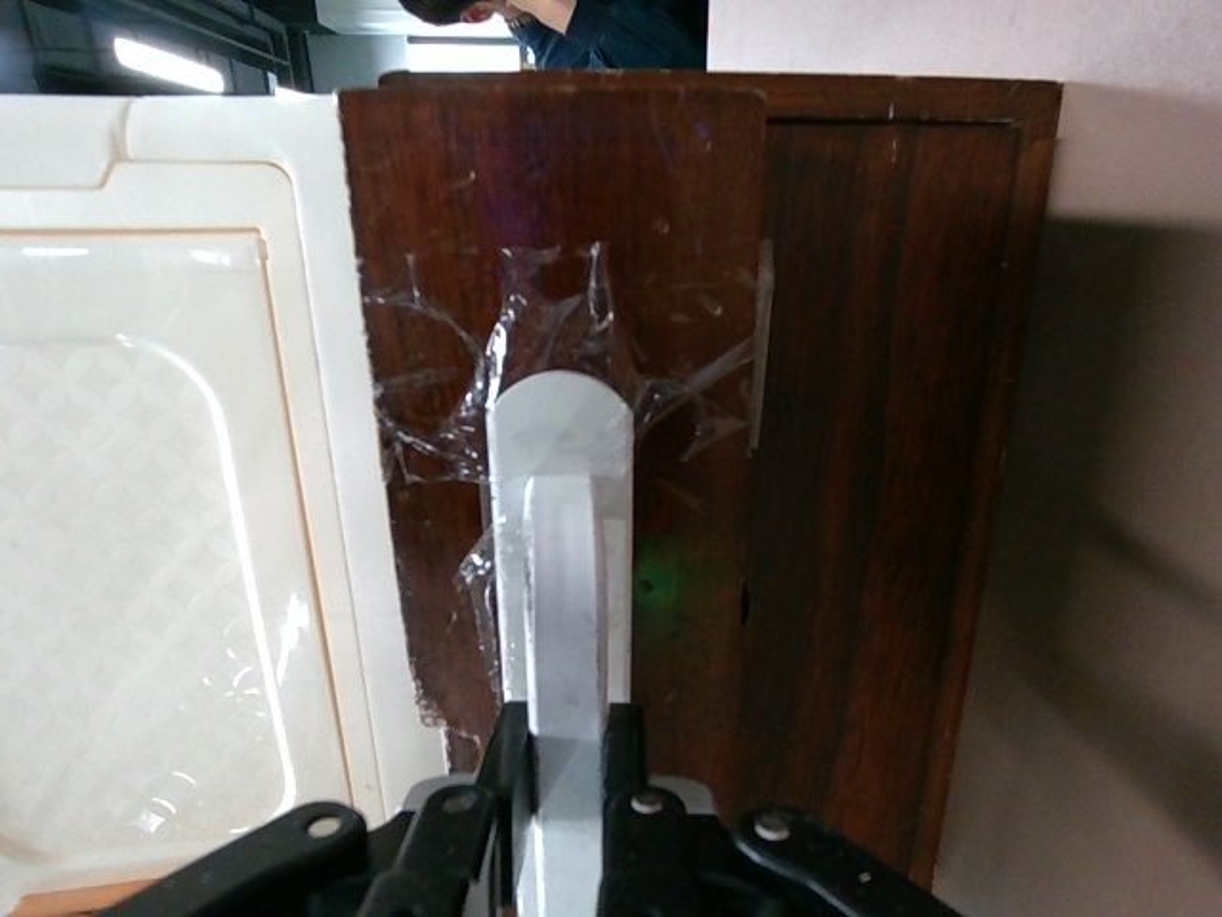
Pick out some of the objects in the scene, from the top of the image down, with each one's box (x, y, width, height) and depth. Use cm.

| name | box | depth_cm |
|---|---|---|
| dark brown wooden cabinet | [342, 75, 718, 808] | 27.7 |
| white glossy panel | [0, 233, 348, 636] | 27.2 |
| clear plastic tape | [370, 243, 390, 447] | 14.7 |

